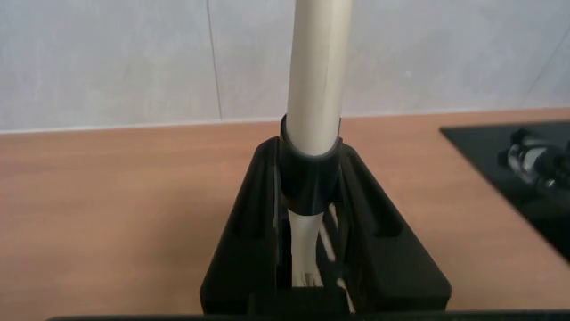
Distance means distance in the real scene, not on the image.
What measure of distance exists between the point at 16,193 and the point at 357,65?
69.9 centimetres

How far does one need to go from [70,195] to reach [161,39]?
0.331 metres

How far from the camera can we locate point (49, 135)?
58.1 cm

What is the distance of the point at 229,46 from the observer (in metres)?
0.594

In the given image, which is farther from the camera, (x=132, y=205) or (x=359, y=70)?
(x=359, y=70)

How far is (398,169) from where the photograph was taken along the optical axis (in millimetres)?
592

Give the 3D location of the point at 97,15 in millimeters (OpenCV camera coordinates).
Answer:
(-341, -270, 518)

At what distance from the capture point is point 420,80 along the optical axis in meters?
0.729

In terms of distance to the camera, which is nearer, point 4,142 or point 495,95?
point 4,142

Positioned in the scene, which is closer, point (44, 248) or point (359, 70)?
point (44, 248)

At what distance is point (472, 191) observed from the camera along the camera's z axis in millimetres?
561

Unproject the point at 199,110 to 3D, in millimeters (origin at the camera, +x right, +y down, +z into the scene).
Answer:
(-200, -126, 677)

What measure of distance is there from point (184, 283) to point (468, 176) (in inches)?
22.57

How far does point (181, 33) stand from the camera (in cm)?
56.3

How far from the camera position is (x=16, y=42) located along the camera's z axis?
1.723 feet

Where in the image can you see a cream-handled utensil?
(317,72)

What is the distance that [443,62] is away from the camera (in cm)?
70.7

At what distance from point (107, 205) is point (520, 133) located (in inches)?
36.78
